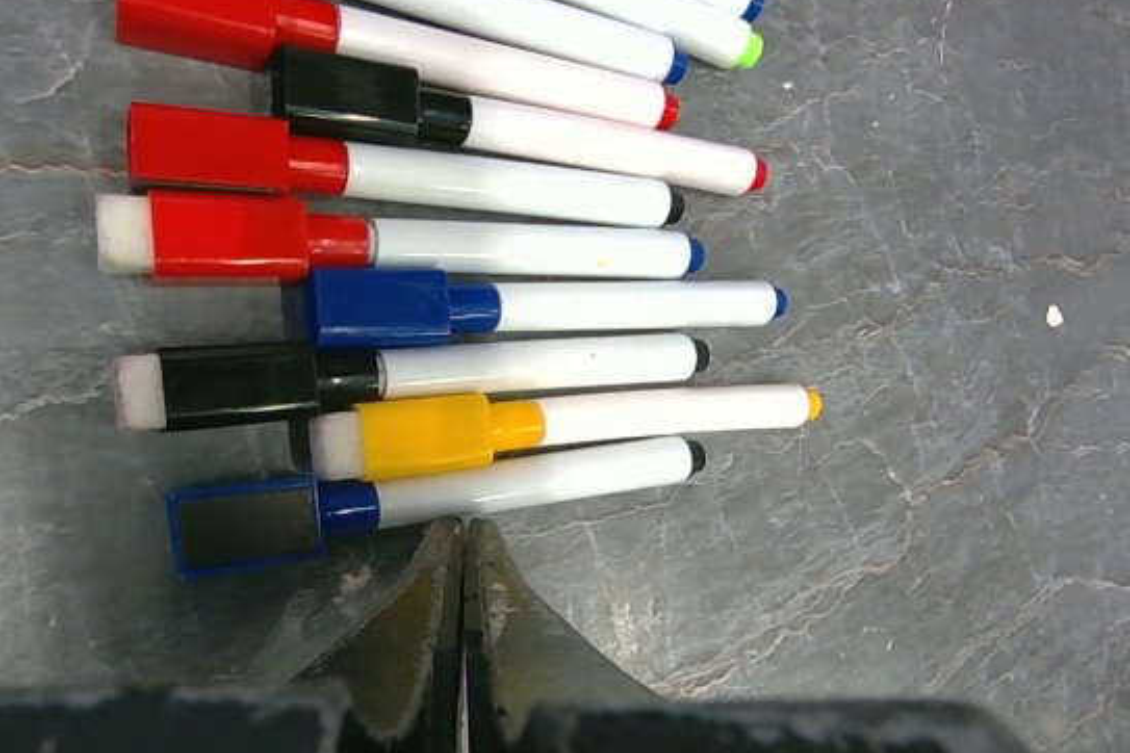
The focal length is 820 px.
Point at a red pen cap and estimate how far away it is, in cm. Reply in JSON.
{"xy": [194, 1], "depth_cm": 12.3}
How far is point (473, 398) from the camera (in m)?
0.140
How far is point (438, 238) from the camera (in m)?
0.140
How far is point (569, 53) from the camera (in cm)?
15.3
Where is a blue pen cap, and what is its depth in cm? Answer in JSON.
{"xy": [354, 306], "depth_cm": 13.0}
